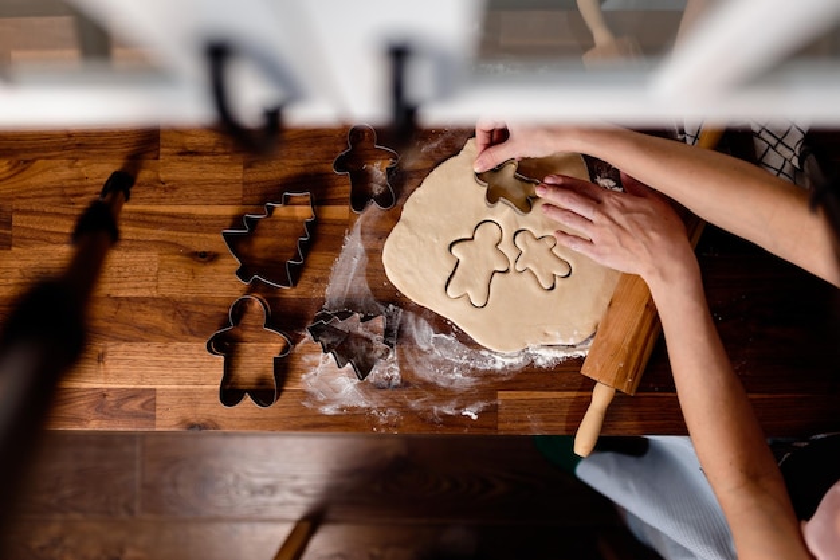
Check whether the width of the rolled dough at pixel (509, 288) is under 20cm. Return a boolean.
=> false
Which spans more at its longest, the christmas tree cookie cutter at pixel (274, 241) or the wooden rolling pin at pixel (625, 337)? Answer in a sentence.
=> The wooden rolling pin comes out bigger.
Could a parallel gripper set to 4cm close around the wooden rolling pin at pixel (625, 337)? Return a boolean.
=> false
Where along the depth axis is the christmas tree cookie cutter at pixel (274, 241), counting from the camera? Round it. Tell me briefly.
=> Somewhere near 119cm.
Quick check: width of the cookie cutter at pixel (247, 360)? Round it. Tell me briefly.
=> Looks like 10cm.
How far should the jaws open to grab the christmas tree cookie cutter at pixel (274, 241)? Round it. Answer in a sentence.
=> My estimate is 9cm.
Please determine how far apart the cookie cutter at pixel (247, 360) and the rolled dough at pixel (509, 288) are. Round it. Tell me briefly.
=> About 32cm.
